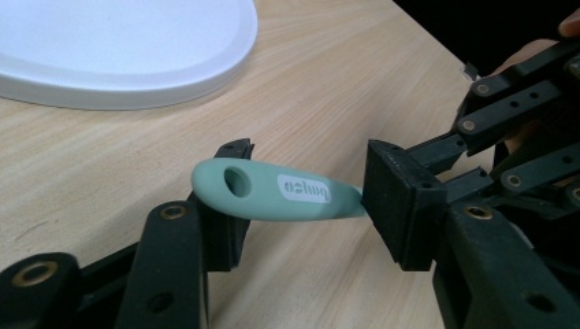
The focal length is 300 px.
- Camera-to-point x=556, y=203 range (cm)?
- Approx. 11.9 cm
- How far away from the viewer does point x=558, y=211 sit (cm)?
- Approx. 11.7 cm
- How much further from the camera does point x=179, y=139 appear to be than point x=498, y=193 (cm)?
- Approx. 2.1 cm
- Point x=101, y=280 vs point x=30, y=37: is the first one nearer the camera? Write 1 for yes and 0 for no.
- 1
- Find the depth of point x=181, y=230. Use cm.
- Approx. 6.7 cm
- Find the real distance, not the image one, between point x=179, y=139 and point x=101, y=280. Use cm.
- Approx. 8.9 cm
